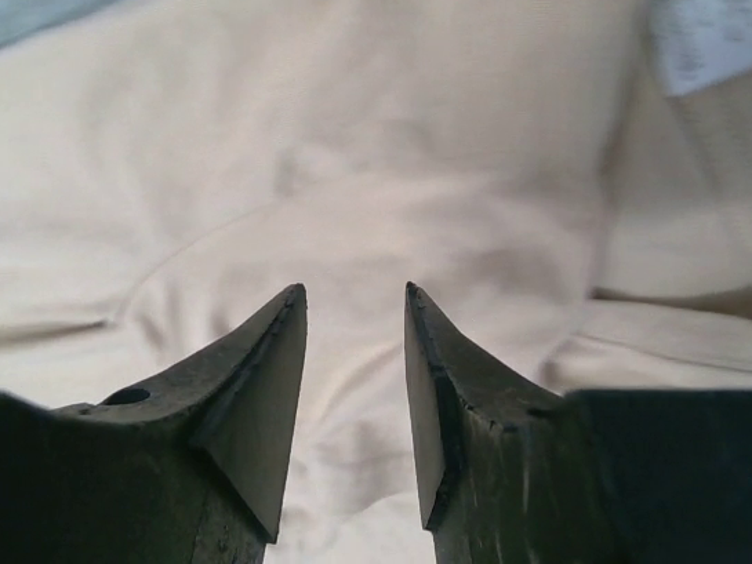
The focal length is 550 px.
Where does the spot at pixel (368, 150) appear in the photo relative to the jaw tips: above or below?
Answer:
Above.
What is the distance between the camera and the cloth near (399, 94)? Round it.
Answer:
About 18 centimeters.
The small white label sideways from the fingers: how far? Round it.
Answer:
Right: 10 centimeters.
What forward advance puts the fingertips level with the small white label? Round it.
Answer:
About 5 centimeters.
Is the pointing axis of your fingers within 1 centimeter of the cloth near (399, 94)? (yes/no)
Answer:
No.
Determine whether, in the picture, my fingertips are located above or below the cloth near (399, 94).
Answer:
Below.
